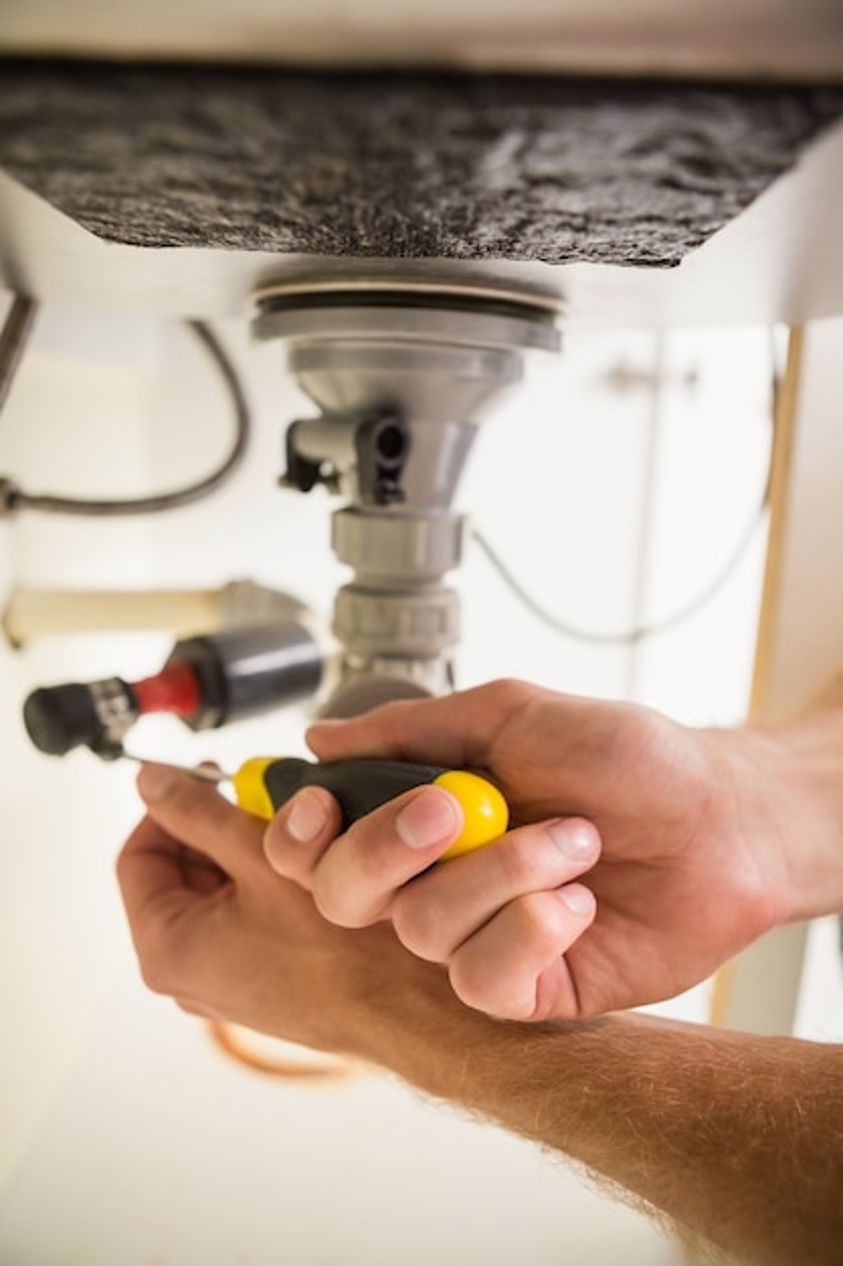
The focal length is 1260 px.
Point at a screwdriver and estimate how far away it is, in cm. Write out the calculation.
Position in the image: (364, 789)
Edge pixels: (126, 753), (506, 805)
Size in the image = √((506 - 126)² + (805 - 753)²) = 384 px
Physical size ≈ 12.0 cm
Distance = focal length × physical size / size in the image = 1260 × 12.0 / 384 = 39.4 cm
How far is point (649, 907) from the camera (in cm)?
44.4
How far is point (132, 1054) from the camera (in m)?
0.585
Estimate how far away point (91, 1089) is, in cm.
55.9
